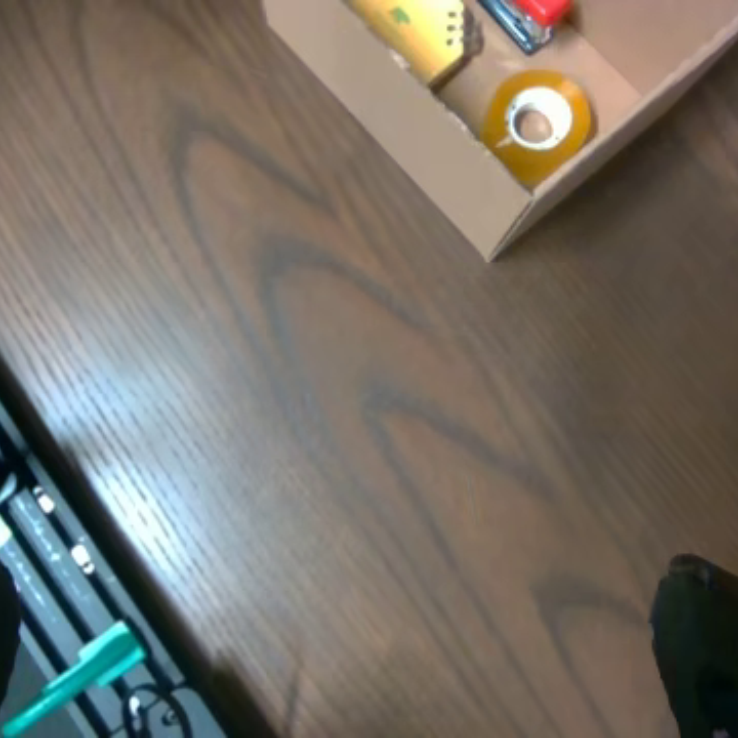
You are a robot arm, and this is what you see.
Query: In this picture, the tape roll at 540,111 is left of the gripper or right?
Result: right
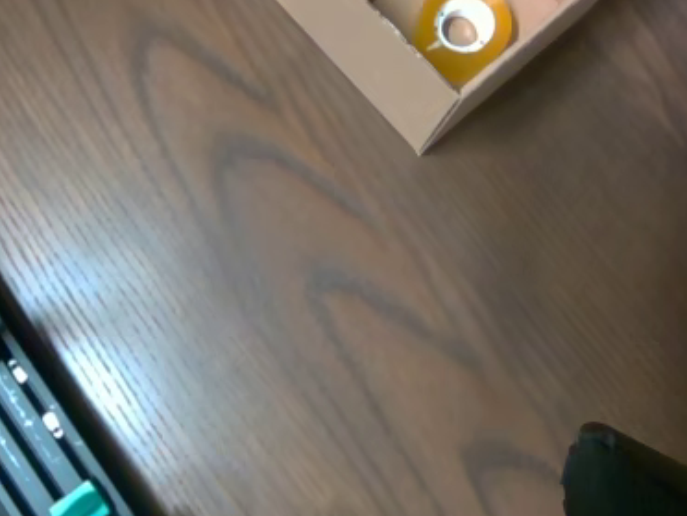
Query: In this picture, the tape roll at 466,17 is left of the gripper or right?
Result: right
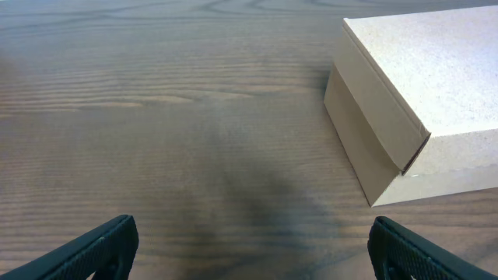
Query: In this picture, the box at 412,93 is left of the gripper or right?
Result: right
